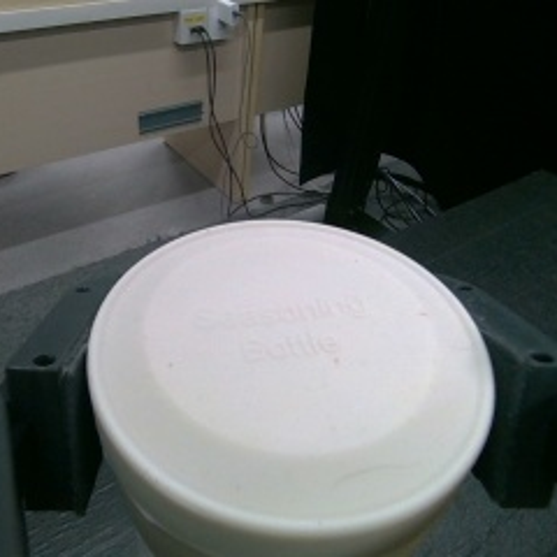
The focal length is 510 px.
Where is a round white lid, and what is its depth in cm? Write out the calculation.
Pixel: (291, 372)
Edge pixels: (89, 388), (493, 388)
Apparent span = 493 - 89 = 404 px
True span: about 5.6 cm
Depth = focal length * true span / apparent span = 510 * 5.6 / 404 = 7.1 cm
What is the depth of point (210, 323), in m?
0.079
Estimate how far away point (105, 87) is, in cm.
134.0
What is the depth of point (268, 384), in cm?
7.1
